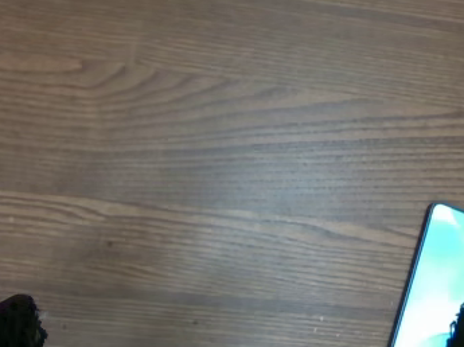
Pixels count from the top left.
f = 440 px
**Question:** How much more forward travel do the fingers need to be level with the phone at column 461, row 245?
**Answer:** 10.1 inches

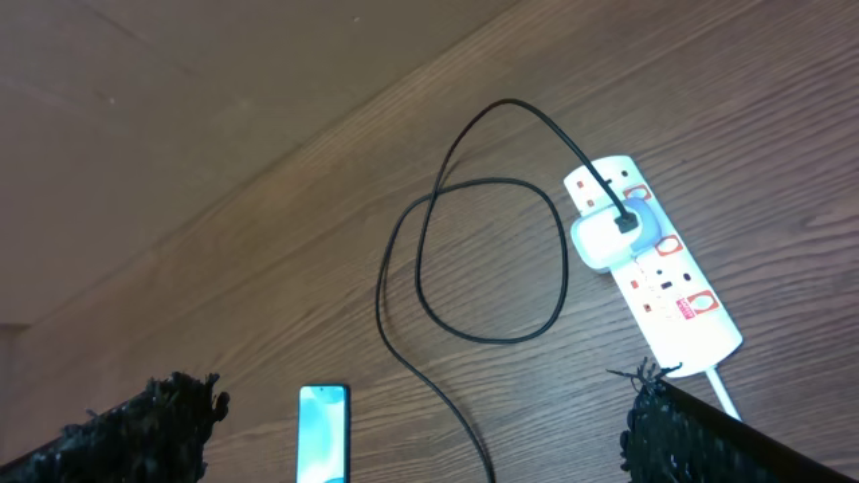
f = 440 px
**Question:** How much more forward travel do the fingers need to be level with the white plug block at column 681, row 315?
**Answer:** 9.1 inches

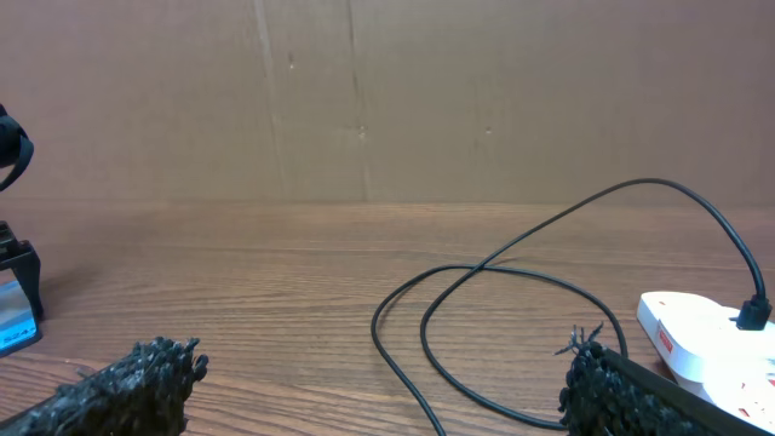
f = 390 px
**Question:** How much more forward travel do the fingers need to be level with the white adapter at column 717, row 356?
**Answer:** 5.0 inches

